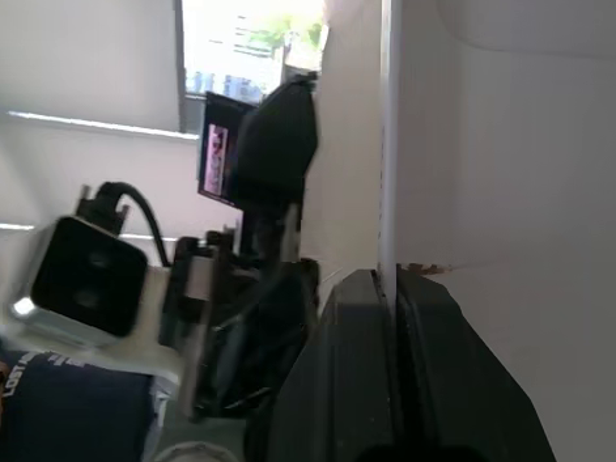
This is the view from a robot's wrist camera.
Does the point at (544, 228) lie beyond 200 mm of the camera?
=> no
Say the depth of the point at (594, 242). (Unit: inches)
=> around 4.7 in
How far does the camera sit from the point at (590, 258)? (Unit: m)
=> around 0.118 m
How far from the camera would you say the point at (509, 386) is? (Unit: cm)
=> around 6.5 cm
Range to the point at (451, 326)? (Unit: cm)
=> around 7.3 cm
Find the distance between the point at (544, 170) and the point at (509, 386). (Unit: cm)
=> around 7.2 cm
